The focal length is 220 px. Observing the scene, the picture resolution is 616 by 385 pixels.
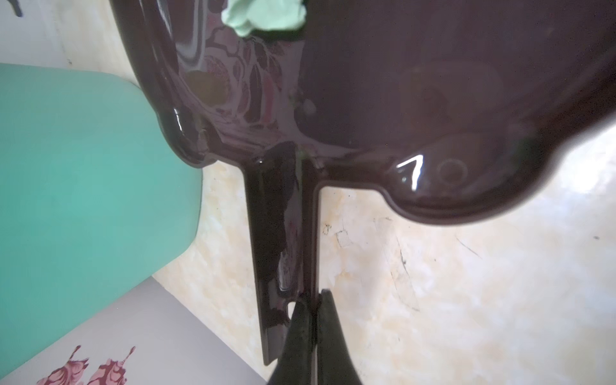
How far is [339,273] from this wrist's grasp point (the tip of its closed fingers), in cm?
9.1

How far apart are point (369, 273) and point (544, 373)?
0.351ft

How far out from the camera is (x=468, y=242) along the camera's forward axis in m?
0.123

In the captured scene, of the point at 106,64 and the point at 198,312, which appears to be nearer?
the point at 106,64

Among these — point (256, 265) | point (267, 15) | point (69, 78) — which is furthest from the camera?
point (69, 78)

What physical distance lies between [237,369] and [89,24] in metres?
0.522

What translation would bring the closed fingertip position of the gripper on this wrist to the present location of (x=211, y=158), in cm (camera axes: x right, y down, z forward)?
(-4.0, -6.1, -0.6)

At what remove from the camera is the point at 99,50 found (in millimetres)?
266

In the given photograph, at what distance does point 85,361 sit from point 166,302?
0.423 feet

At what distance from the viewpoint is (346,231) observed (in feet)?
0.532

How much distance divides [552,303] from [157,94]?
0.215 m

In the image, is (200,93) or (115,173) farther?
(115,173)

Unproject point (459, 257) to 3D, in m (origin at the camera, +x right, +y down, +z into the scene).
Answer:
(0.089, 0.041, 0.128)

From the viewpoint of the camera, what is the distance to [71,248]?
0.147m

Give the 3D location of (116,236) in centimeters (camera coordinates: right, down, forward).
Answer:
(-15.7, 3.9, 17.3)

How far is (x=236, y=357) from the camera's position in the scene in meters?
0.391

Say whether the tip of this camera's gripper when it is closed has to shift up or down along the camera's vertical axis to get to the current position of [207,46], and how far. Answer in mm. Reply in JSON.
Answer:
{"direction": "up", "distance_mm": 98}

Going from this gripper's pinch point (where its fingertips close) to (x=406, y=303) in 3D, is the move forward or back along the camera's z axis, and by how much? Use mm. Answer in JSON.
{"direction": "forward", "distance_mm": 62}

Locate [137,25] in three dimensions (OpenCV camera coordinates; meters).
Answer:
(-0.072, -0.061, 0.088)

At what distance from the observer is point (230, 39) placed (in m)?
0.074

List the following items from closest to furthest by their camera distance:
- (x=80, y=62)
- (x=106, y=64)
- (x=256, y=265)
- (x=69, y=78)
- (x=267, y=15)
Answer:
(x=267, y=15)
(x=256, y=265)
(x=69, y=78)
(x=106, y=64)
(x=80, y=62)

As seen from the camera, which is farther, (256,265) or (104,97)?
(104,97)

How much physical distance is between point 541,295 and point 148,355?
55.0 centimetres

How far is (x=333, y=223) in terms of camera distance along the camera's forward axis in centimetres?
16.6

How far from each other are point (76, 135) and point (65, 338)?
0.476 meters

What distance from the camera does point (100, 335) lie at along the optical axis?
404mm

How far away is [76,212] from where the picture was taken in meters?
0.145
